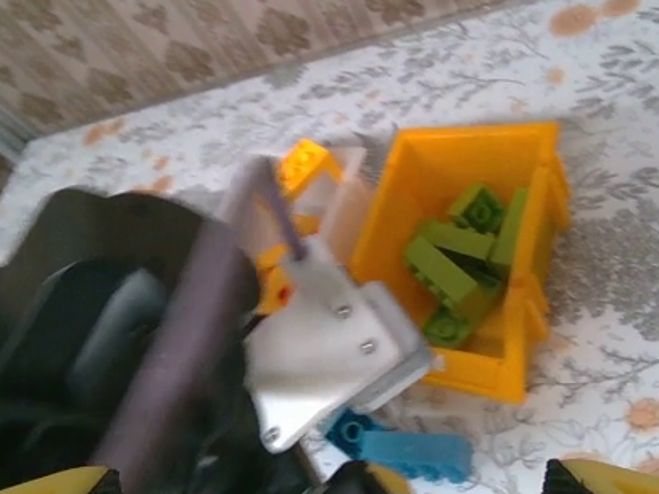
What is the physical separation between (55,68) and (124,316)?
0.786 metres

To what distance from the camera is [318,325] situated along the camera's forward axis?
26.4 cm

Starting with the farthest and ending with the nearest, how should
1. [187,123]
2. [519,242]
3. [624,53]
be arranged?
[187,123]
[624,53]
[519,242]

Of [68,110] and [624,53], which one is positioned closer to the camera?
[624,53]

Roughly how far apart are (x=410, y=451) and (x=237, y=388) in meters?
0.180

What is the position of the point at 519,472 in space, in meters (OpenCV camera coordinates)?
(0.117, 0.139, 0.386)

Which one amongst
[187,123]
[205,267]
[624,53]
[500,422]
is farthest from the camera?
[187,123]

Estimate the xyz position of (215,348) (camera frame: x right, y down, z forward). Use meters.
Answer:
(-0.034, 0.030, 0.187)

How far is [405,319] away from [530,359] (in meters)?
0.199

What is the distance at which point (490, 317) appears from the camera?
0.444 meters

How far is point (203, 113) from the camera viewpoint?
0.757m

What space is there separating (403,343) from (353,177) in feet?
0.792

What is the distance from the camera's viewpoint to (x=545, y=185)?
1.300 ft

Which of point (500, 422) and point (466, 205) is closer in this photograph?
point (500, 422)

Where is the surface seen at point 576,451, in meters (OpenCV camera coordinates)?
(0.149, 0.124, 0.378)

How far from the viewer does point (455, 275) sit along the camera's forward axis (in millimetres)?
424

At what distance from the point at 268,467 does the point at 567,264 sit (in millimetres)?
276

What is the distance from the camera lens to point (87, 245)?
16.4cm

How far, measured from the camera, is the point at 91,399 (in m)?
0.185

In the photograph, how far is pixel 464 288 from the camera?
41.5 centimetres

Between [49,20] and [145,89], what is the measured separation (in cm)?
14.3

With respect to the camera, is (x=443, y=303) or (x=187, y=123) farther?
(x=187, y=123)

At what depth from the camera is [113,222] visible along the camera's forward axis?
0.178 metres
